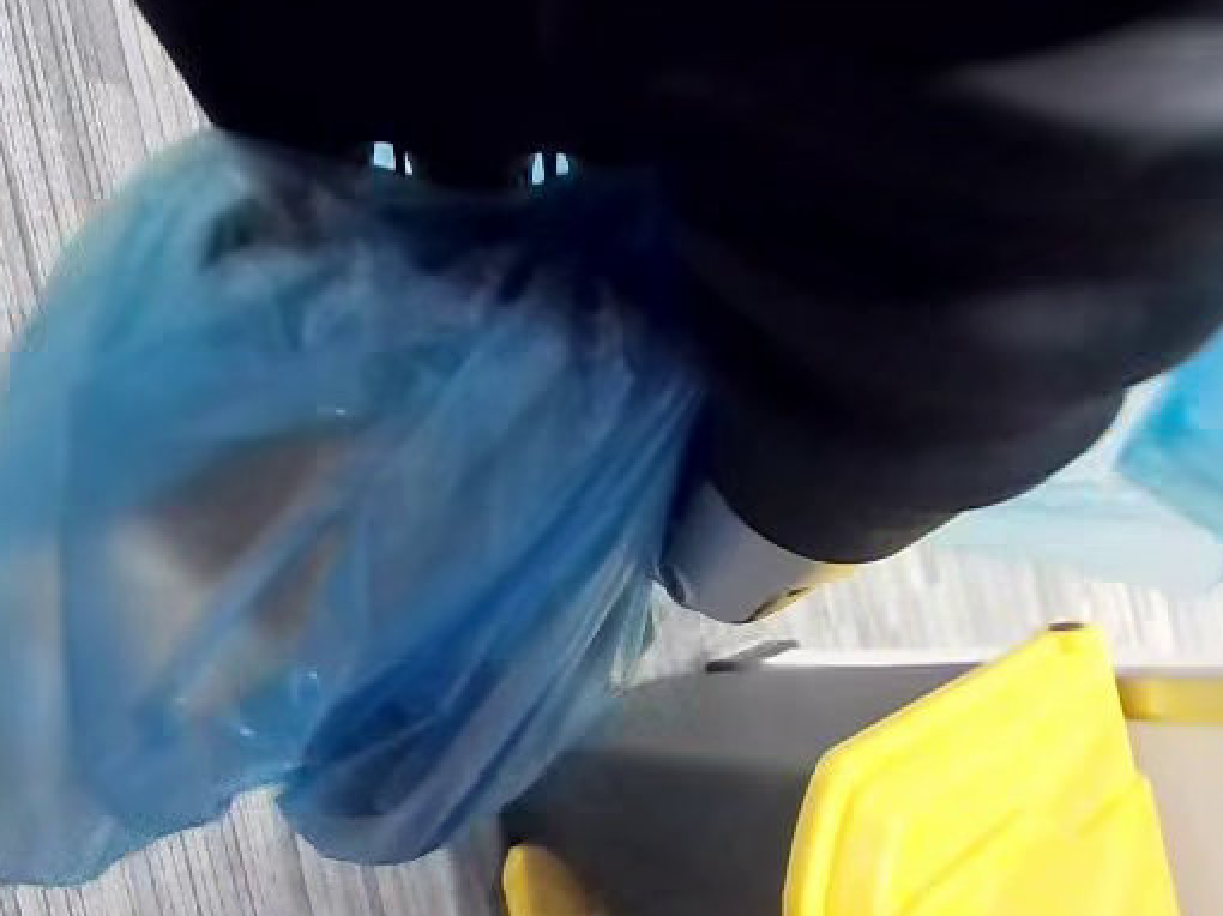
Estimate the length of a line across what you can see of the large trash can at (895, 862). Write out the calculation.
True size ≈ 50.4 cm
Endpoints: (509, 911), (1159, 830)
Apparent size = sqrt((1159 - 509)^2 + (911 - 830)^2) = 655 px
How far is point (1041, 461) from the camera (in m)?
0.08
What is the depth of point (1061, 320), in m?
0.07
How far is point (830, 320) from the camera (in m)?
0.07
